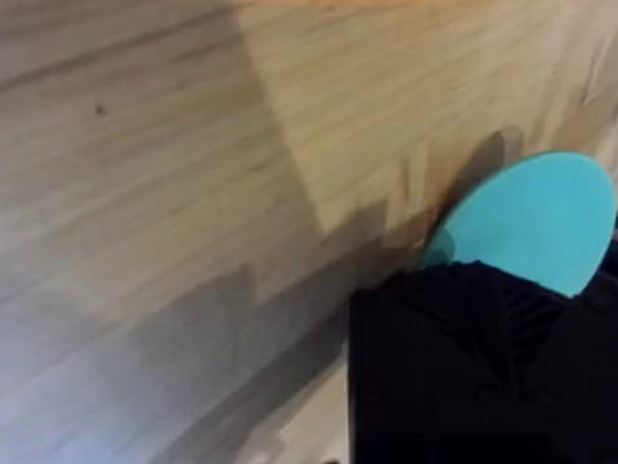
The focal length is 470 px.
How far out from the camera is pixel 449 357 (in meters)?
0.14

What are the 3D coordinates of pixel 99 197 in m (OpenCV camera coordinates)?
(-0.034, -0.006, 0.080)

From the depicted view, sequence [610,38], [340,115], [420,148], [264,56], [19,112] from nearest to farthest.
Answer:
[19,112] < [264,56] < [340,115] < [420,148] < [610,38]

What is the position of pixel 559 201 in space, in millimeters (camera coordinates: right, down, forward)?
(108, -13, 197)

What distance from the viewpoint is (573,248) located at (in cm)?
20.8

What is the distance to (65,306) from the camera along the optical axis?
84 mm

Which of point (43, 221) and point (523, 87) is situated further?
point (523, 87)

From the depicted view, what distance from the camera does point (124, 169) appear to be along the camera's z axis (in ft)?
0.27

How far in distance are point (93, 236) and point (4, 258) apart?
13 mm

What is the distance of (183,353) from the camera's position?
0.11 metres

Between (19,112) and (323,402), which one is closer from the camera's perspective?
(19,112)

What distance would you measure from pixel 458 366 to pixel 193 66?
0.11 m

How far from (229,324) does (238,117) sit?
0.05 metres

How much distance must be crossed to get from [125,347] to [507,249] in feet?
0.53

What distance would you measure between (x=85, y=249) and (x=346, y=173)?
71 mm

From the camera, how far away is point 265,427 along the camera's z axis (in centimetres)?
15.8

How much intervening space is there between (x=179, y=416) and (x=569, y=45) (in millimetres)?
238

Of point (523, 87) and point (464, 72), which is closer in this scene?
point (464, 72)

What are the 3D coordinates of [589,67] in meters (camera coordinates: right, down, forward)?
(0.166, -0.097, 0.269)

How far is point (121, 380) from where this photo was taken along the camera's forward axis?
0.332 feet

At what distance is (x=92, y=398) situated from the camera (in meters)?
0.10

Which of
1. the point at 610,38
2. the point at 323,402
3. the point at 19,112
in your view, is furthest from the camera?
the point at 610,38

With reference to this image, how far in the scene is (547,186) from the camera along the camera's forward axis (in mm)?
192
